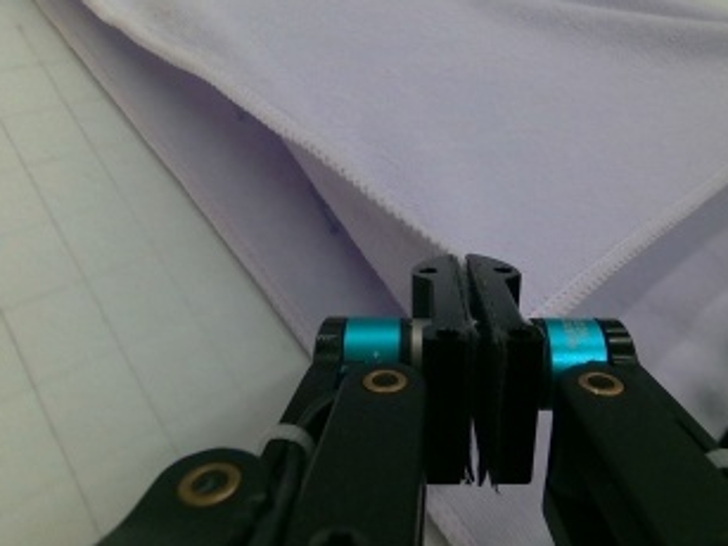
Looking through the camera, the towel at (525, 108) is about 0.225 m away.
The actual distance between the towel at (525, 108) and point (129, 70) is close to 0.162 m.
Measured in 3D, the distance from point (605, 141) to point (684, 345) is 0.095 m.
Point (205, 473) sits 0.059 m from the camera.
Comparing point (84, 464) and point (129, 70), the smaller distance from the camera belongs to point (84, 464).
